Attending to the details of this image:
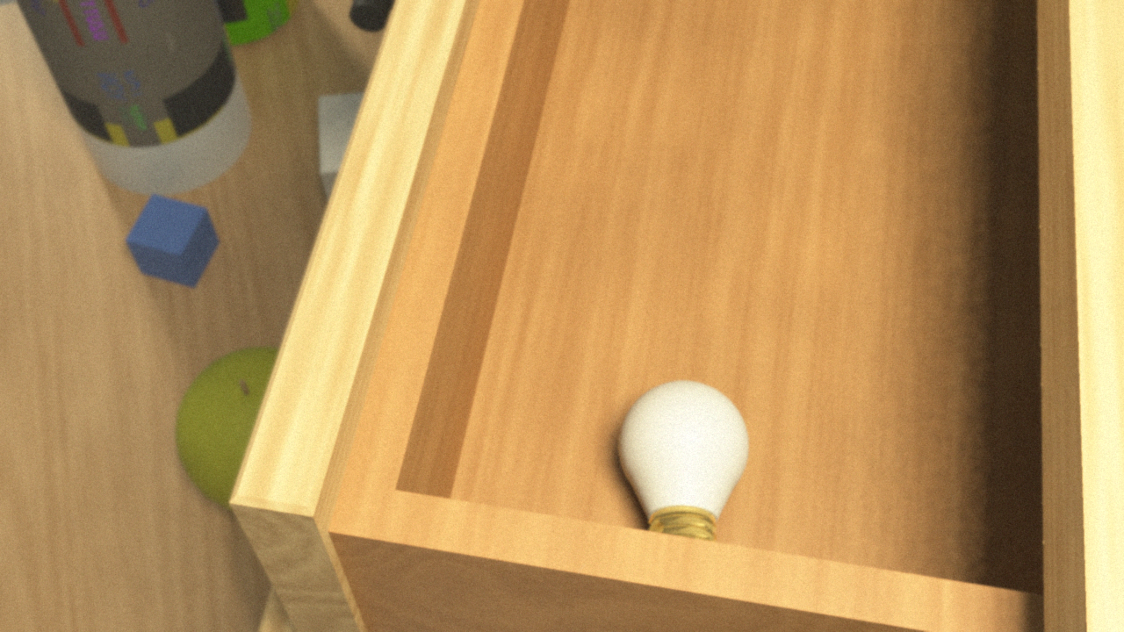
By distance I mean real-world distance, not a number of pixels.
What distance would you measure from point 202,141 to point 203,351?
0.11 metres

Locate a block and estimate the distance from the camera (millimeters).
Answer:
[173,240], 662 millimeters

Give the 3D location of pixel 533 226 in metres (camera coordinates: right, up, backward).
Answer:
(-0.006, 0.019, -0.282)

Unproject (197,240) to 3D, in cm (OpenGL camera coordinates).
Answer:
(-18.2, 3.7, -67.1)

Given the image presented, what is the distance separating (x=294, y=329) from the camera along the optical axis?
200mm

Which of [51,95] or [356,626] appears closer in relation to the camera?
[356,626]

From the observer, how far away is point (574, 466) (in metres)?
0.25

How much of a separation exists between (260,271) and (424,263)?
0.49 metres

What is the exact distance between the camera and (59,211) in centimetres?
70.9

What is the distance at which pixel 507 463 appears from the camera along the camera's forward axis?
9.98 inches

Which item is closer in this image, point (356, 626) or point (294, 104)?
point (356, 626)

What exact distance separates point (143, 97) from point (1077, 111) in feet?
1.76

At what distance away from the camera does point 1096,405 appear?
0.564 ft

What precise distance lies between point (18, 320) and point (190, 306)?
0.09 meters

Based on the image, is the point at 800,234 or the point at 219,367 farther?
the point at 219,367

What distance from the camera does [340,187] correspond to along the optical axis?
0.21 metres

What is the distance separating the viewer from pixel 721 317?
270 mm

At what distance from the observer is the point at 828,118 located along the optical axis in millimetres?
297
